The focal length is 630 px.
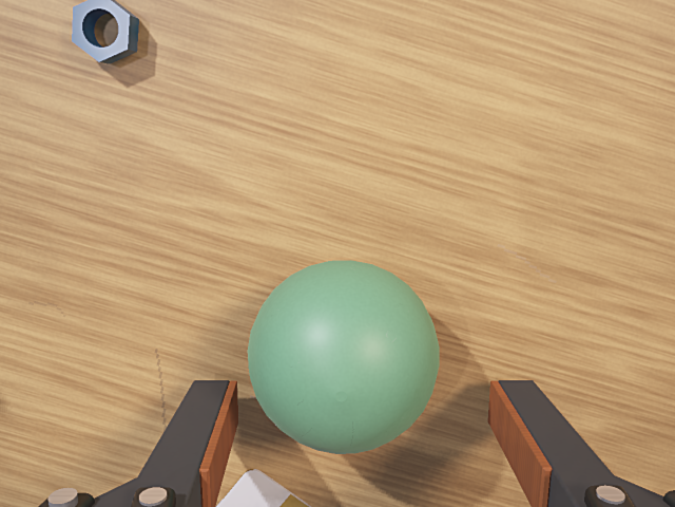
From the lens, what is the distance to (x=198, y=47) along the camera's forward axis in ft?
0.49

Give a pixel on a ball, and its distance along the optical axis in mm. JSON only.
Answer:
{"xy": [343, 356], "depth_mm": 120}

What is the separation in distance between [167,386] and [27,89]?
8.2 cm

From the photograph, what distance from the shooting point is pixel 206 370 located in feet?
0.55

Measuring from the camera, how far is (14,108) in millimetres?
153

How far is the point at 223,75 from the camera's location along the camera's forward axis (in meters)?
0.15

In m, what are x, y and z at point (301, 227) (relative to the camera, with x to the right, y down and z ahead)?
(-0.009, -0.006, 0.157)

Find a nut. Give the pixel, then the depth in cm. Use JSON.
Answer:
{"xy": [87, 33], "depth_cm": 14.4}

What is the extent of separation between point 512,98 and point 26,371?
14.4cm

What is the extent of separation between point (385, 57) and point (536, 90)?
0.120 feet

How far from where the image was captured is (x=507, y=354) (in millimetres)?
163

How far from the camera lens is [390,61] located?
148mm

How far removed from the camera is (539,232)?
15.6 centimetres

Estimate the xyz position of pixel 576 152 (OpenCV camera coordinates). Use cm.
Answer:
(5.8, -2.4, 15.1)

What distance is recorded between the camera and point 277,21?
0.15 m

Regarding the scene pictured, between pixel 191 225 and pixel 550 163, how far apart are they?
9.0 centimetres
